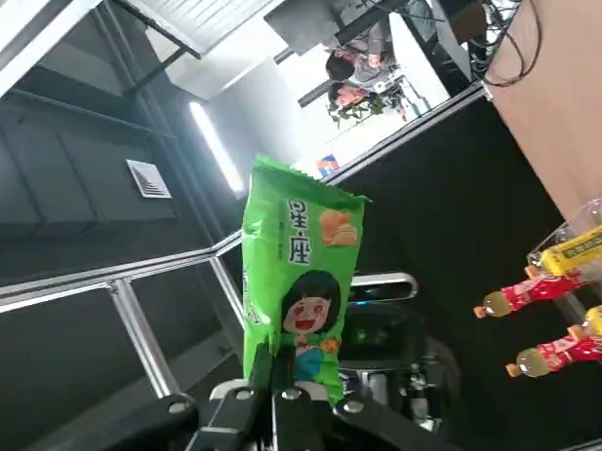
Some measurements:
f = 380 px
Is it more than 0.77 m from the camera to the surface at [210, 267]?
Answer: Yep.
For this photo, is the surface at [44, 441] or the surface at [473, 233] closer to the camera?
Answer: surface at [473, 233]
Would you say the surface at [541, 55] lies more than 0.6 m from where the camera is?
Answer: Yep.
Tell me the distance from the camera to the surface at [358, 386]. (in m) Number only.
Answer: 0.27
